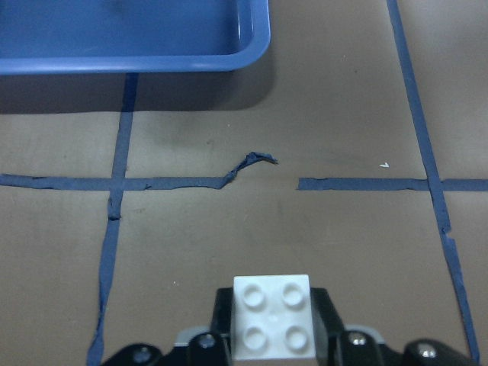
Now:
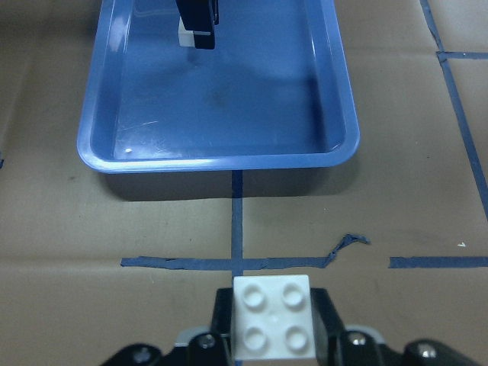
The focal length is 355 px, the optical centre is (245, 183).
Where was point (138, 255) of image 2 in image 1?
[0, 172]
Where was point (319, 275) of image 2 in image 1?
[213, 197]
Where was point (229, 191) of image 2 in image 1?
[118, 104]
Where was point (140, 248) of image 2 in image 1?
[4, 166]
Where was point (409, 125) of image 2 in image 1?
[337, 37]
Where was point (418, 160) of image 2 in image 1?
[343, 74]
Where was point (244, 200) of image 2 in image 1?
[135, 114]
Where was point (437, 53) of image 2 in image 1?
out of view
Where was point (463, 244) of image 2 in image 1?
[387, 164]
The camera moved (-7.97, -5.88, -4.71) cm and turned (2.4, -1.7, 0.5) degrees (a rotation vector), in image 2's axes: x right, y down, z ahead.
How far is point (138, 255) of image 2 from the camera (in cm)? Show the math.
In image 1: (0, 172)
Lens distortion: small
Corrected for the turn = (0, 172) rotated by (-2.4, 1.7, -0.5) degrees = (15, 189)
Parallax in x = 15 - 138 = -123 px
Pixels from centre = 15 - 245 = -230 px
Depth = (focal length * move right - pixels from centre * move ahead) / parallax = (355 * (-7.97) - (-230) * (-4.71)) / (-123) = (-2829.35 - 1083.3) / (-123) = -3912.65 / (-123) = 31.8 cm
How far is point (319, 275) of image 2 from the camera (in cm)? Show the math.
In image 1: (213, 197)
Lens distortion: small
Corrected for the turn = (213, 197) rotated by (-2.4, 1.7, -0.5) degrees = (224, 212)
Parallax in x = 224 - 319 = -95 px
Pixels from centre = 224 - 245 = -21 px
Depth = (focal length * move right - pixels from centre * move ahead) / parallax = (355 * (-7.97) - (-21) * (-4.71)) / (-95) = (-2829.35 - 98.91) / (-95) = -2928.26 / (-95) = 30.8 cm
